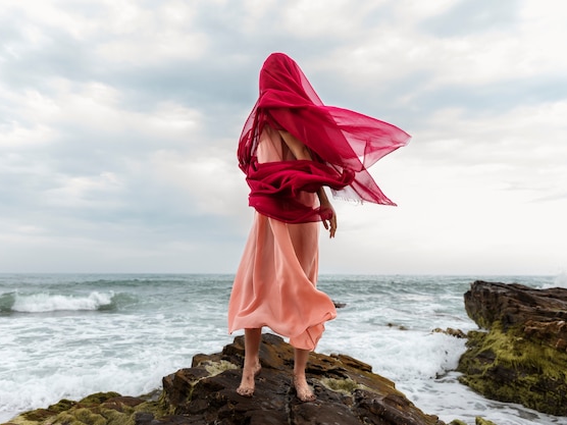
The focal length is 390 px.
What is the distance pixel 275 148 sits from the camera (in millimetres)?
3152

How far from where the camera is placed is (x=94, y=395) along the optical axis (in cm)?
497

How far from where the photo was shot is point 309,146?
9.94ft

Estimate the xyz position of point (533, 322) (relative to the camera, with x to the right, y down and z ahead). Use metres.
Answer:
(4.23, 1.86, 6.62)

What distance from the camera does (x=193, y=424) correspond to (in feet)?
10.4

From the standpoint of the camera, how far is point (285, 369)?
3868mm

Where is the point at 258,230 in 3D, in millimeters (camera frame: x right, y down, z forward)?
(-202, 147, 3155)

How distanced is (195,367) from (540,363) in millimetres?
5300

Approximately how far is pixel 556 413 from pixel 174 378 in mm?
5322

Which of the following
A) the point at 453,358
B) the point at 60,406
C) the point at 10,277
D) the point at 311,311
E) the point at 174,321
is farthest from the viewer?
the point at 10,277

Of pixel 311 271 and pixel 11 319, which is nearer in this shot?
pixel 311 271

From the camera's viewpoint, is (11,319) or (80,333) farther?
(11,319)

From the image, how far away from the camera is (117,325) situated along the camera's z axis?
1245 cm

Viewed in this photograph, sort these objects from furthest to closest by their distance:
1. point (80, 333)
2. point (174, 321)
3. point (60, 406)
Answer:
point (174, 321), point (80, 333), point (60, 406)

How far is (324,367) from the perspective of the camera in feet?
13.5

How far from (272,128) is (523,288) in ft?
26.3

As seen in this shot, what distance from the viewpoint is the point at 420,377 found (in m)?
7.32

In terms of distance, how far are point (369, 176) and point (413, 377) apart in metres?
5.60

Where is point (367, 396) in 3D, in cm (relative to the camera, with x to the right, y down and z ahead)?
(70, 154, 327)

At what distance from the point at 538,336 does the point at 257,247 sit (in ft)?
18.3

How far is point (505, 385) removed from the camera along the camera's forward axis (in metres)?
6.18

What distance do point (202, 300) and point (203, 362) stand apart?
17.2m

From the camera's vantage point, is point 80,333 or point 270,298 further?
point 80,333
